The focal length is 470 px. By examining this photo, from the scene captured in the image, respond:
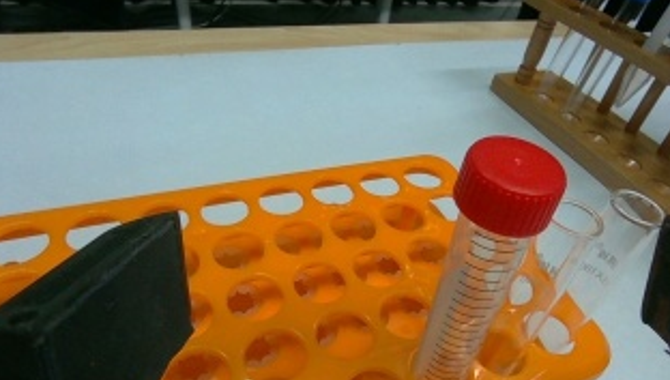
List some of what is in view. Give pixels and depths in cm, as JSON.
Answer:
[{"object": "orange rack", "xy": [269, 318], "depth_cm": 14.7}]

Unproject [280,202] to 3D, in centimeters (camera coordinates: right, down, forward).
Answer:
(-3.0, 0.8, 26.3)

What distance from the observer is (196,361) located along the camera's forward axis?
0.136 m

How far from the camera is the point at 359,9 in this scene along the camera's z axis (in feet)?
7.482

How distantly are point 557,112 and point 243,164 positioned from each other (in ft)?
0.796

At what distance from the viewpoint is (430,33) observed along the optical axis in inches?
21.55

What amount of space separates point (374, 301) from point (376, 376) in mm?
26

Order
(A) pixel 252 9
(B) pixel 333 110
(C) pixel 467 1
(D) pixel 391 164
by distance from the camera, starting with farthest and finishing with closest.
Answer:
(C) pixel 467 1
(A) pixel 252 9
(B) pixel 333 110
(D) pixel 391 164

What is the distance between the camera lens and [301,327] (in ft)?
0.476

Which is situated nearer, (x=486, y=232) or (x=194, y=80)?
(x=486, y=232)

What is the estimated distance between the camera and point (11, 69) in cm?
33.9

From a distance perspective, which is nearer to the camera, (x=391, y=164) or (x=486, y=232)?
(x=486, y=232)

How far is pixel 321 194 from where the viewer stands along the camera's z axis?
21.5 centimetres

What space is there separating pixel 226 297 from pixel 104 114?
8.26 inches

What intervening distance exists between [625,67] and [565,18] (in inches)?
2.43

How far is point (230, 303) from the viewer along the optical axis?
0.503 ft

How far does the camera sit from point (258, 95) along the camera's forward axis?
0.351 m

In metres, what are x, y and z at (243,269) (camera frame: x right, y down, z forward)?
(-0.031, 0.027, 0.161)
